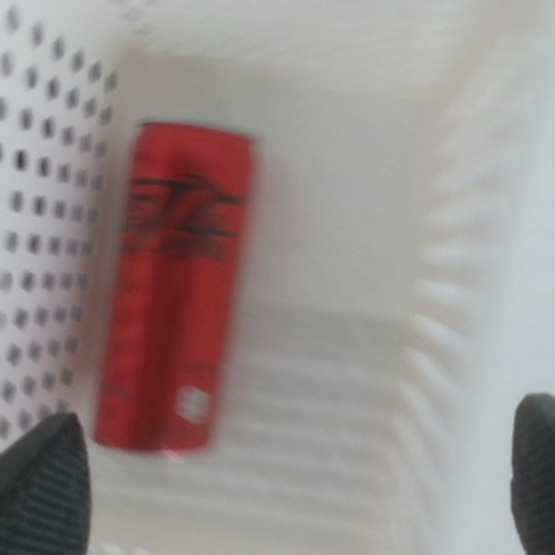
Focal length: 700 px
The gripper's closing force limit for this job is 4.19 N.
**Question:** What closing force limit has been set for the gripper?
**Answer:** The closing force limit is set to 4.19 N.

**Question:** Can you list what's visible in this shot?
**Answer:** There is a red can with dark markings in a white basket with holes in its side, plus two dark gripper fingertips at the edges.

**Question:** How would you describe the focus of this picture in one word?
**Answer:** Blurry

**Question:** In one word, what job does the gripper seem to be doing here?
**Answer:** Picking

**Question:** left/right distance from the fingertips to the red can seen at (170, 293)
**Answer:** left by 4.9 centimeters

